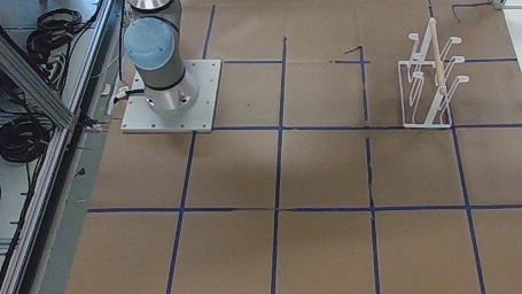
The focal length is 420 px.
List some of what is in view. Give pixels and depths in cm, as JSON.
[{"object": "white wire cup rack", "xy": [426, 92], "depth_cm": 122.5}, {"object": "wooden rack dowel", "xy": [442, 91], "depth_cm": 102.9}]
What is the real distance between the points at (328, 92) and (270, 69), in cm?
19.8
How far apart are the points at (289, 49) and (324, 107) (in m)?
0.242
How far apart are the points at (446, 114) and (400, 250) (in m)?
0.419
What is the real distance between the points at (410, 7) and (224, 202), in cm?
87.8
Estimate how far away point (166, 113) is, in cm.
118.7
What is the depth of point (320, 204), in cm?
106.5
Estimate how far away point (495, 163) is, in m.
1.117
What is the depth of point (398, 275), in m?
0.978
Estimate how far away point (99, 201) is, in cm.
107.3
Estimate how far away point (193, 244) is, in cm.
102.3
